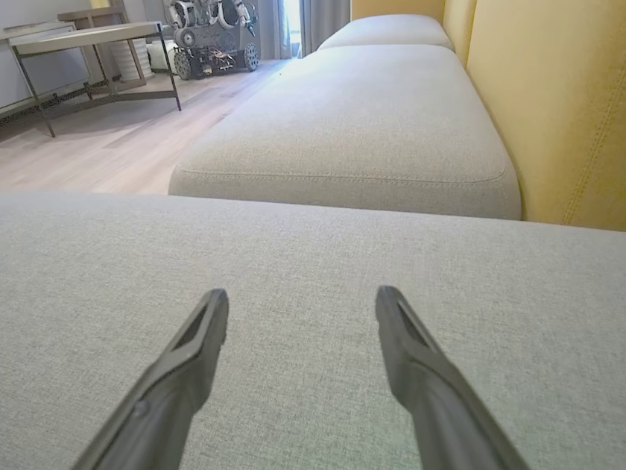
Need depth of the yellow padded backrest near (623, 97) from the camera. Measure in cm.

Close to 39.4 cm.

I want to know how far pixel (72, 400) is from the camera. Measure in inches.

Close to 7.7 in.

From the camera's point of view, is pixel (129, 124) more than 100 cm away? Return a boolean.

true

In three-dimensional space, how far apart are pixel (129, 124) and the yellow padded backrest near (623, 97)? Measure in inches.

About 89.1 in, straight-line.

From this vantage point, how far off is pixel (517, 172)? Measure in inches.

Roughly 23.3 in from the viewpoint.

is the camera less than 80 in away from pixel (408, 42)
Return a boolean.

true

